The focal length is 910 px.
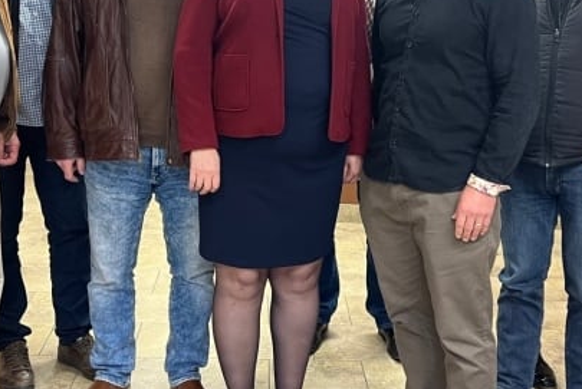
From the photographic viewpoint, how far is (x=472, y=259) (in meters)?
2.32

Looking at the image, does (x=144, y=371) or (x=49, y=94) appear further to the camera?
(x=144, y=371)

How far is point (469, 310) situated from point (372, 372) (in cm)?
109

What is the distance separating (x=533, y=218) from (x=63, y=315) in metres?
1.72

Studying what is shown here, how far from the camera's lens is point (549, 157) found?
8.42ft

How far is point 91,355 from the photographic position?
3.14 m

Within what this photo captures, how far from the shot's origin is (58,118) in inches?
110

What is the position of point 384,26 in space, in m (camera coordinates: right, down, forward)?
(0.25, -0.44, 2.37)

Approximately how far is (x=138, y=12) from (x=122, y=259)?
79cm

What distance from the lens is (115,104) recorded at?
2.72m

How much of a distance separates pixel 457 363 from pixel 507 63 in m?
0.80

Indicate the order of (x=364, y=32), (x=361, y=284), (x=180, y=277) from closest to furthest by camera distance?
(x=364, y=32), (x=180, y=277), (x=361, y=284)

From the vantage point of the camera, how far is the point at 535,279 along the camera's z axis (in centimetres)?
276

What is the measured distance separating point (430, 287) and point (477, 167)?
363 millimetres

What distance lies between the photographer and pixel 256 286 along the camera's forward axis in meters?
2.55

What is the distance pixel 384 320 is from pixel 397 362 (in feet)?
0.68

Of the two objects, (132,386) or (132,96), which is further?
(132,386)

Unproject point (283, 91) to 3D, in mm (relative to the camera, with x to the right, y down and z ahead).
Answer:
(-18, -269, 2345)

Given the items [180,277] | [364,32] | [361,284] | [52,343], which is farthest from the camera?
[361,284]

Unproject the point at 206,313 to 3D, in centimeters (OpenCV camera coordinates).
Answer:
(-27, 38, 298)

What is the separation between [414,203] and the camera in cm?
233

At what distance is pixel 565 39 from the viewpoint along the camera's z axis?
251cm

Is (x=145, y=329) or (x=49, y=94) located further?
(x=145, y=329)
